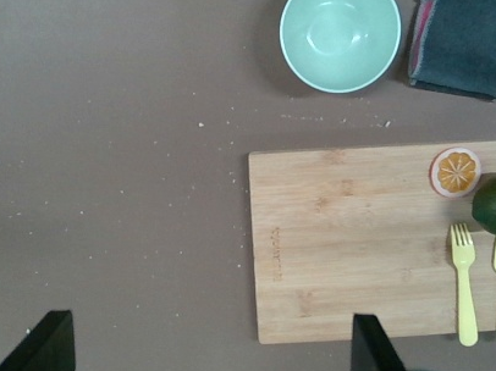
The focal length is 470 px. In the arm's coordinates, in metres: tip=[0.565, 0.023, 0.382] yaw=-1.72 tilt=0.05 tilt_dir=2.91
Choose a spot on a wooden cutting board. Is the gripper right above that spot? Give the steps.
Wooden cutting board: at (350, 223)
Spot straight below the gripper: (237, 149)
Gap right in the picture ≈ 0.129 m
Gap up in the picture ≈ -0.086 m
Picture right, in the arm's axes = (cos(yaw), sin(yaw)) = (cos(-1.72), sin(-1.72)) = (-0.149, -0.989)
Picture up, in the arm's axes = (-sin(yaw), cos(yaw)) = (0.989, -0.149)
Move = gap right * picture right + gap up * picture up = 0.129 * (-0.149, -0.989) + (-0.086) * (0.989, -0.149) = (-0.104, -0.115) m
Goal = tip + move = (0.565, 0.023) + (-0.104, -0.115) = (0.461, -0.092) m
Distance to move = sqrt((-0.104)^2 + (-0.115)^2) = 0.155 m
Lined up (within 0.02 m)? 0.155 >= 0.02, so no
